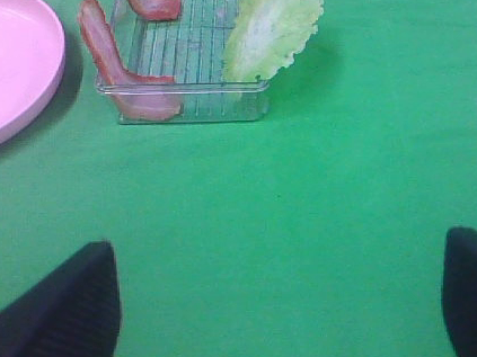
Q: Guess how far the lettuce is from the lens. Give it in m. Format: JSON
A: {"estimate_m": 0.450}
Q: Side offset from my fingertips to the lettuce, in m? Format: JSON Use signs: + is left.
A: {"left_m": -0.013}
